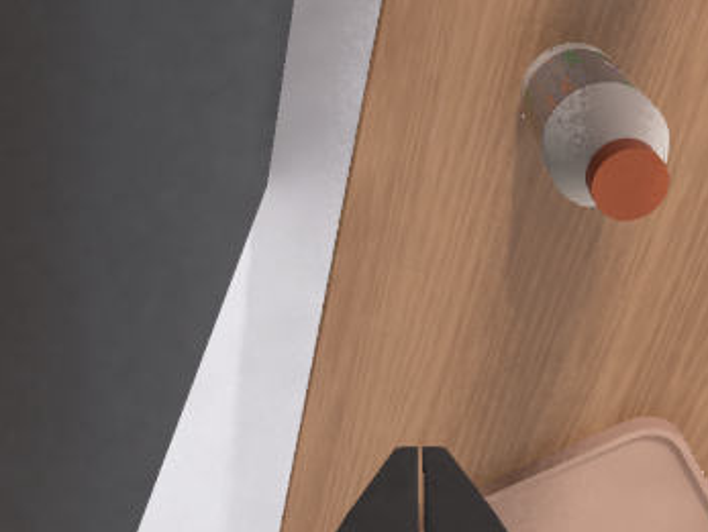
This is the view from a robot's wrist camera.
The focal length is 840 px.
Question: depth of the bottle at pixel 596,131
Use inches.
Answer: approx. 13.3 in

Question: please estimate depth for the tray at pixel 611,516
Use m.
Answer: approx. 0.567 m

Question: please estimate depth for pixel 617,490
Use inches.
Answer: approx. 21.9 in

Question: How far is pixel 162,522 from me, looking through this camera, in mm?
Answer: approx. 1841 mm

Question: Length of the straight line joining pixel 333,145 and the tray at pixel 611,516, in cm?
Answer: approx. 97.3 cm

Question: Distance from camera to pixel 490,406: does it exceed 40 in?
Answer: no

